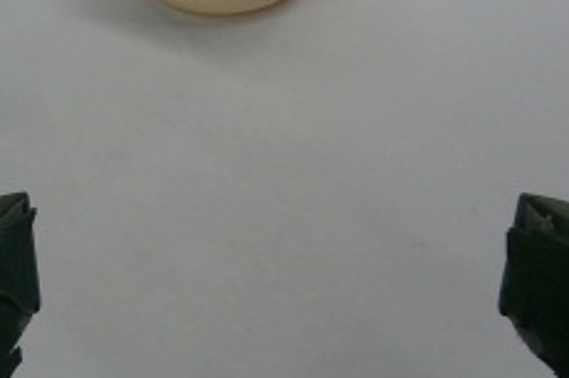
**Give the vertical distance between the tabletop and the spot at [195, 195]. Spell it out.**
Zero centimetres.

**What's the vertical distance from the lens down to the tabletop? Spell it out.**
Seventeen centimetres.

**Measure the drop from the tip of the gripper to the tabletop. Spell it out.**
Eight centimetres.

